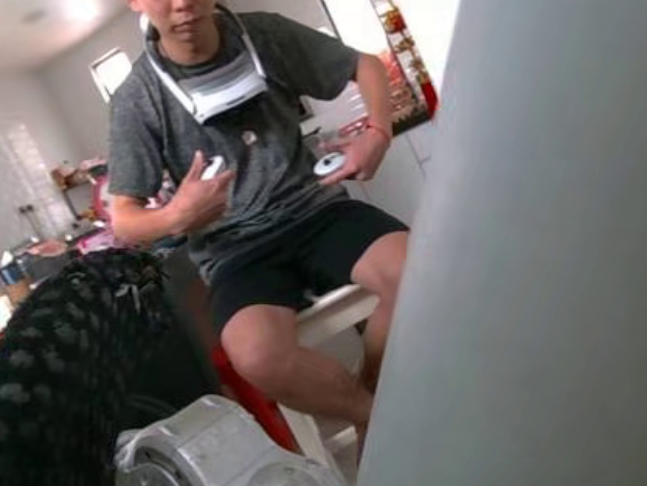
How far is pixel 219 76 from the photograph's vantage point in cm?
129.2

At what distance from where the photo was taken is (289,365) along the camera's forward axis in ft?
3.733

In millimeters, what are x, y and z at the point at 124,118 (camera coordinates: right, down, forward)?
(-412, -257, 1268)

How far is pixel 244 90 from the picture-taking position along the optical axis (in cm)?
129.6

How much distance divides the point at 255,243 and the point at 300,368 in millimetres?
315

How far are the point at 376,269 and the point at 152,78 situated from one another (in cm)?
60.8

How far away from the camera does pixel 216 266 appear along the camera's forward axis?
1355mm

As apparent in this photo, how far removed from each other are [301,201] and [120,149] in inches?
15.47

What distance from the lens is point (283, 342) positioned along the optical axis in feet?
3.777

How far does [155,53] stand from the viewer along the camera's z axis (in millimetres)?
1276

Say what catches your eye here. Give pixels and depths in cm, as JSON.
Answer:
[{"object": "seated person", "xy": [236, 157], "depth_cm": 132.3}]

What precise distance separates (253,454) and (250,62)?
105.3cm

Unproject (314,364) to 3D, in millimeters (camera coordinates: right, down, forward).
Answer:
(-18, 221, 1154)

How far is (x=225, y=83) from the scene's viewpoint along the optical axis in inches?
50.93

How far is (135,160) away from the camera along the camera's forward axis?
4.144 ft
